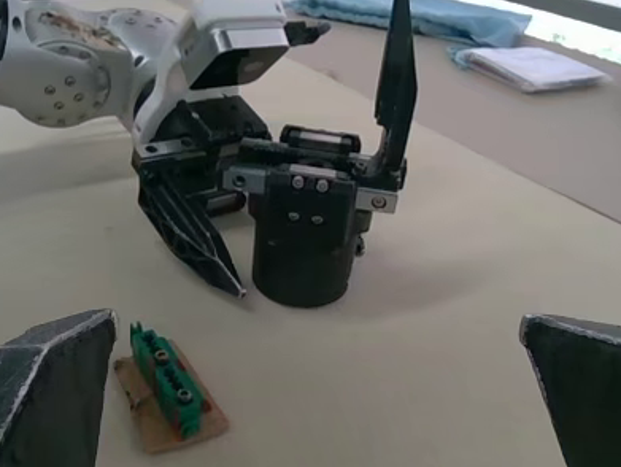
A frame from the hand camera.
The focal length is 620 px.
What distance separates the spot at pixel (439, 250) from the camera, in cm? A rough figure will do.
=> The depth is 34 centimeters.
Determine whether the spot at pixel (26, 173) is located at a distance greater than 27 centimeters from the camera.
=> yes
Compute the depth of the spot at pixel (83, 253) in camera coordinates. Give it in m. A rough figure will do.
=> It's roughly 0.30 meters from the lens.
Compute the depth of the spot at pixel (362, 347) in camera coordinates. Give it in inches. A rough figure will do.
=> I'd estimate 10 inches.
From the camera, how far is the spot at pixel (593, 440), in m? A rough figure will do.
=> Maybe 0.08 meters.
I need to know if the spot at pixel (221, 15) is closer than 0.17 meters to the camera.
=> no
